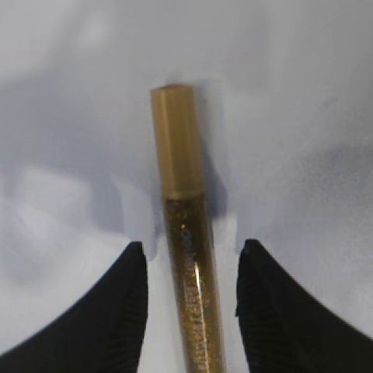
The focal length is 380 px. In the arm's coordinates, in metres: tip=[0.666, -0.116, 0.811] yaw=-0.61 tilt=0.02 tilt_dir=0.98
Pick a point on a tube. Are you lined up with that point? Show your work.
Tube: at (176, 147)
Going straight down, the gripper lands at: (190, 251)
Gap right in the image ≈ -0.003 m
Gap up in the image ≈ 0.034 m
Image right, in the arm's axes = (cos(yaw), sin(yaw)) = (cos(-0.61), sin(-0.61)) = (0.820, -0.573)
Image up, in the arm's axes = (-sin(yaw), cos(yaw)) = (0.573, 0.820)
Move = gap right * image right + gap up * image up = -0.003 * (0.820, -0.573) + 0.034 * (0.573, 0.820) = (0.017, 0.030) m
New position = tip + move = (0.666, -0.116) + (0.017, 0.030) = (0.683, -0.086) m
Distance to move = sqrt(0.017^2 + 0.030^2) = 0.034 m
Lined up (within 0.02 m)? 0.034 >= 0.02, so no
